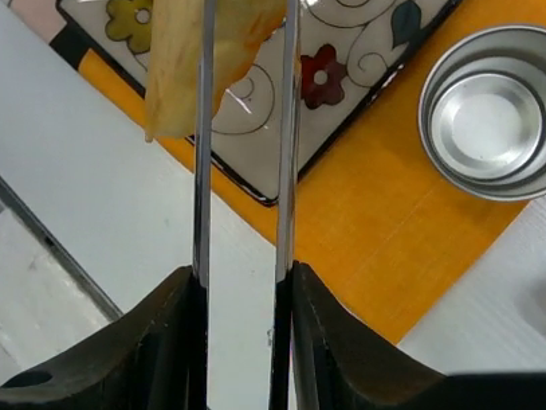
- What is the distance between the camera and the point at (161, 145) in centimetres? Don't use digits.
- thirty-six centimetres
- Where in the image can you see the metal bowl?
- (513, 109)
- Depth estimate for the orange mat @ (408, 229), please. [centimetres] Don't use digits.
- thirty-two centimetres
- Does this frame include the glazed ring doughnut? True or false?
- false
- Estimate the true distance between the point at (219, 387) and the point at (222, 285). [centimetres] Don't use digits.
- seven centimetres
